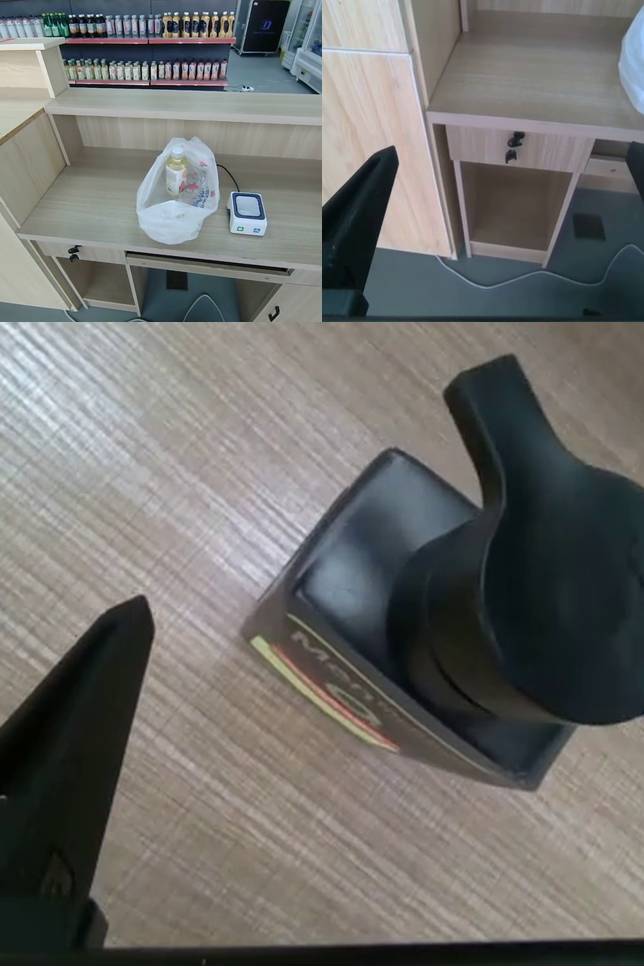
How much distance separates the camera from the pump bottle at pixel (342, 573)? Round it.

The pump bottle at pixel (342, 573) is at a depth of 12 cm.

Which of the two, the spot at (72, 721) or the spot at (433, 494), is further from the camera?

For the spot at (72, 721) versus the spot at (433, 494), the deeper object is the spot at (433, 494).

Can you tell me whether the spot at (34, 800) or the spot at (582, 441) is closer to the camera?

Of the spot at (34, 800) and the spot at (582, 441), nearest the camera position is the spot at (34, 800).

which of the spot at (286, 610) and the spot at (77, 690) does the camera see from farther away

Checking the spot at (286, 610) against the spot at (77, 690), the farther from the camera turns out to be the spot at (286, 610).

